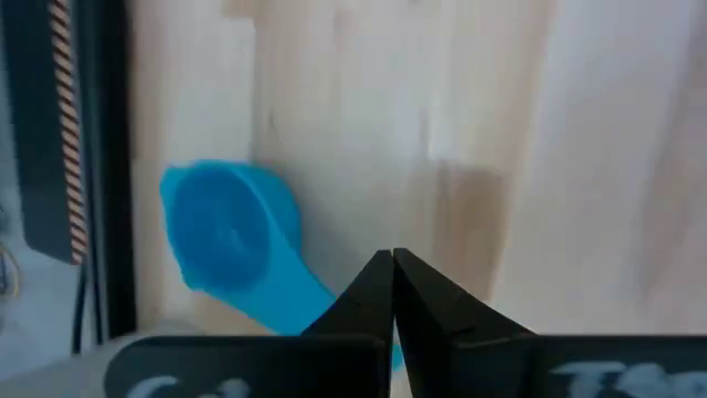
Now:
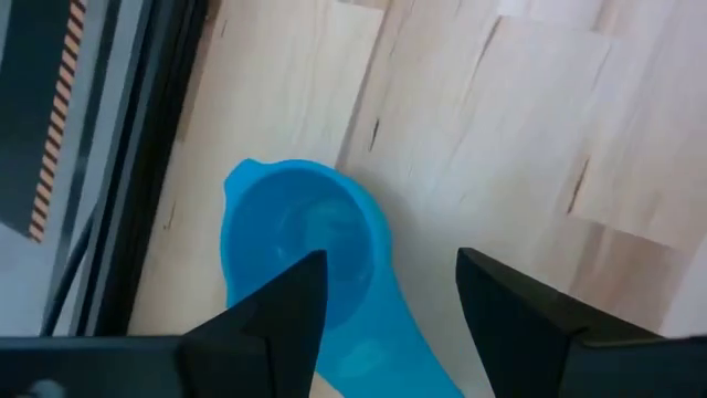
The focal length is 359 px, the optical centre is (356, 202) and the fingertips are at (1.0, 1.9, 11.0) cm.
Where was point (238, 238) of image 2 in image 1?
[180, 229]
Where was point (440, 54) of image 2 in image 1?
[304, 49]
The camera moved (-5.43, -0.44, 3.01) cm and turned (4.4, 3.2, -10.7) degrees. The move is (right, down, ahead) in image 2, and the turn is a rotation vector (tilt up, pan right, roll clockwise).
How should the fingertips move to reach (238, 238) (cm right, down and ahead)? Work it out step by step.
In image 1: (180, 229)
Lens distortion: small
Corrected for the turn = (180, 229) rotated by (-4.4, -3.2, 10.7) degrees = (149, 222)
Disparity in x = 149 − 238 = -89 px
Pixels from centre = 149 − 356 = -207 px
Depth = (focal length × move right − pixels from centre × move ahead) / disparity = (359 × (-5.43) − (-207) × 3.01) / (-89) = (-1949.37 − (-623.07)) / (-89) = -1326.3 / (-89) = 14.9 cm
Right of the camera = (x − centre x) × depth / focal length = (238 − 356) × 14.9 / 359 = -4.9 cm
Down from the camera = (y − centre y) × depth / focal length = (238 − 202) × 14.9 / 359 = 1.5 cm
Offset = (right, down, depth) − fingertips = (-4.9, 1.5, 14.9) − (1.0, 1.9, 11.0) = (-5.9, -0.4, 3.9) cm
Between the fingers? no
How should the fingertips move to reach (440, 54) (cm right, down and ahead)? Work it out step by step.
In image 1: (304, 49)
Lens distortion: small
Corrected for the turn = (304, 49) rotated by (-4.4, -3.2, 10.7) degrees = (312, 71)
Disparity in x = 312 − 440 = -128 px
Pixels from centre = 312 − 356 = -44 px
Depth = (focal length × move right − pixels from centre × move ahead) / disparity = (359 × (-5.43) − (-44) × 3.01) / (-128) = (-1949.37 − (-132.44)) / (-128) = -1816.93 / (-128) = 14.2 cm
Right of the camera = (x − centre x) × depth / focal length = (440 − 356) × 14.2 / 359 = 3.3 cm
Down from the camera = (y − centre y) × depth / focal length = (54 − 202) × 14.2 / 359 = -5.9 cm
Offset = (right, down, depth) − fingertips = (3.3, -5.9, 14.2) − (1.0, 1.9, 11.0) = (2.3, -7.8, 3.2) cm
Between the fingers? no
